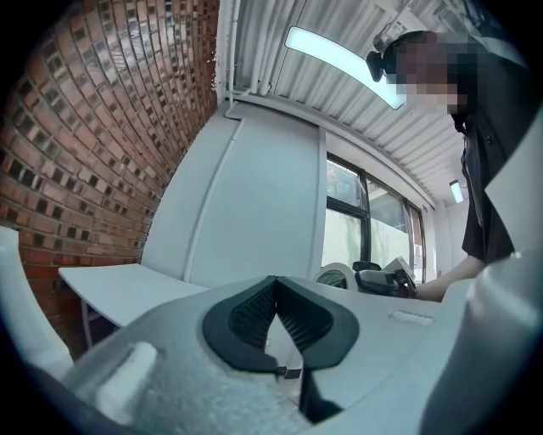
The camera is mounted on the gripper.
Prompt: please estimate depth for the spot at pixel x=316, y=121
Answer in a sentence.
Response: Relative to the camera, the spot at pixel x=316, y=121 sits at a depth of 1455mm.

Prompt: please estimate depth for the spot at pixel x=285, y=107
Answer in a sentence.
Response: Relative to the camera, the spot at pixel x=285, y=107 sits at a depth of 1351mm.

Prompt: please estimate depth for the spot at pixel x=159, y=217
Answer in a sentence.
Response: Relative to the camera, the spot at pixel x=159, y=217 sits at a depth of 794mm.

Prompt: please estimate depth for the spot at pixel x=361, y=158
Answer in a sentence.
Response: Relative to the camera, the spot at pixel x=361, y=158 sits at a depth of 1754mm.

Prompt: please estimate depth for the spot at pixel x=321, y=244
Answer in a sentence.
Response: Relative to the camera, the spot at pixel x=321, y=244 sits at a depth of 1028mm.

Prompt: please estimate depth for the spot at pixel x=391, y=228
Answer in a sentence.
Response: Relative to the camera, the spot at pixel x=391, y=228 sits at a depth of 1908mm.

